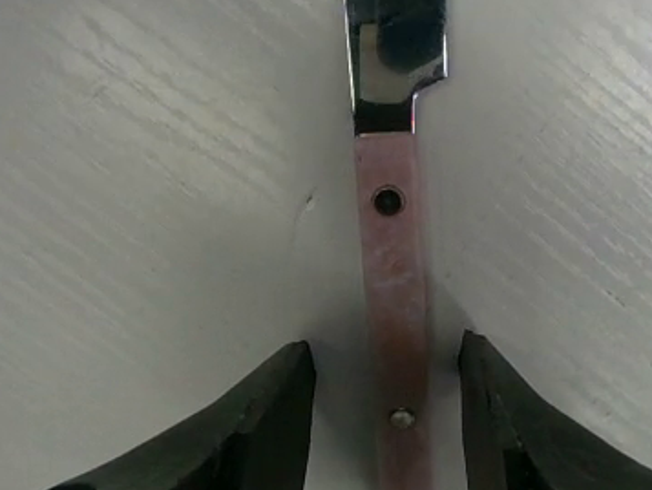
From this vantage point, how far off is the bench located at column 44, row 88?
Approximately 140 mm

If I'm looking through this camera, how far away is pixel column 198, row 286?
Approximately 150 mm

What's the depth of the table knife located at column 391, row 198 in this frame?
Approximately 134 mm

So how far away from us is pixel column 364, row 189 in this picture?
Approximately 131 mm

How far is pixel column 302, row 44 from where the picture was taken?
Approximately 130 mm

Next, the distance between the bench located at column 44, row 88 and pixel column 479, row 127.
Approximately 80 mm

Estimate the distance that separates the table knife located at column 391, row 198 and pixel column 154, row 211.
Approximately 47 mm

